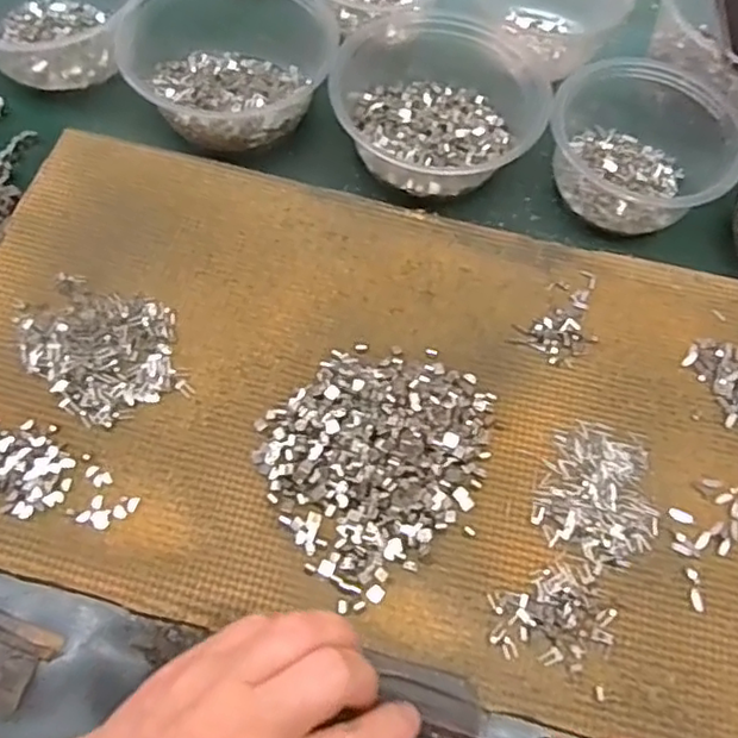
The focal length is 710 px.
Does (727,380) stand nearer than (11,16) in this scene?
Yes

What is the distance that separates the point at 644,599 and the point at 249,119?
0.35 metres

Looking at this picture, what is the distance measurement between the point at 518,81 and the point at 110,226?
27.5 centimetres

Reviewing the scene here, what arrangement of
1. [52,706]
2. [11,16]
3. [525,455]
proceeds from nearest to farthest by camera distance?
[52,706]
[525,455]
[11,16]

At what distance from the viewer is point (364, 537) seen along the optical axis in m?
0.36

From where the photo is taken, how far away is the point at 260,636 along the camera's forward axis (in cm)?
27.9

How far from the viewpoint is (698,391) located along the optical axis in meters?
0.41

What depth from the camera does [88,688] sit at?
33.2 cm

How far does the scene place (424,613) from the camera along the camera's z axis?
0.35 meters

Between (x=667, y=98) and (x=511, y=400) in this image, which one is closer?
(x=511, y=400)

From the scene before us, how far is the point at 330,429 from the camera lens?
37.0 centimetres

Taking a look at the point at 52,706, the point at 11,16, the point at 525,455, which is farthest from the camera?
the point at 11,16

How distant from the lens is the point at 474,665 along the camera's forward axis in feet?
1.12

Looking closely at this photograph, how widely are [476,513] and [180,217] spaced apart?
25.1cm

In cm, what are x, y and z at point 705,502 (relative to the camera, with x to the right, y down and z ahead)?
(17.5, 6.8, 38.1)

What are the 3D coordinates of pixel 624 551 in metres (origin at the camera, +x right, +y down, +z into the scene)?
(0.127, 0.090, 0.366)

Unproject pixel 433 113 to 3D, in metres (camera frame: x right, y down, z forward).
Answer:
(0.043, -0.173, 0.469)

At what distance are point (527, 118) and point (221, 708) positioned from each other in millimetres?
360

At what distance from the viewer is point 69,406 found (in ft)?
1.24

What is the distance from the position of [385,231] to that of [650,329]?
169mm

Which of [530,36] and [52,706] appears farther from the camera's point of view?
[530,36]

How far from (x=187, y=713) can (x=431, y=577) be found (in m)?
0.14

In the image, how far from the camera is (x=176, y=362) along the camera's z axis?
1.290ft
